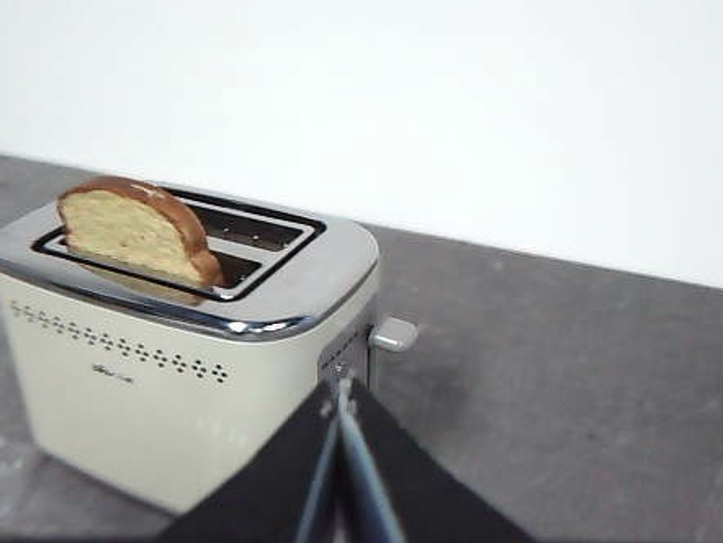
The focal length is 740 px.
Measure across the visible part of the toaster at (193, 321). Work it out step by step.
Physical size ≈ 26.9 cm
Edge pixels: (24, 400), (374, 238)
Size in pixels = √((374 - 24)² + (400 - 238)²) = 386 px
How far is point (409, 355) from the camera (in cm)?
67.3
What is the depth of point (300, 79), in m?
0.87
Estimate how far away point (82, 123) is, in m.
1.03
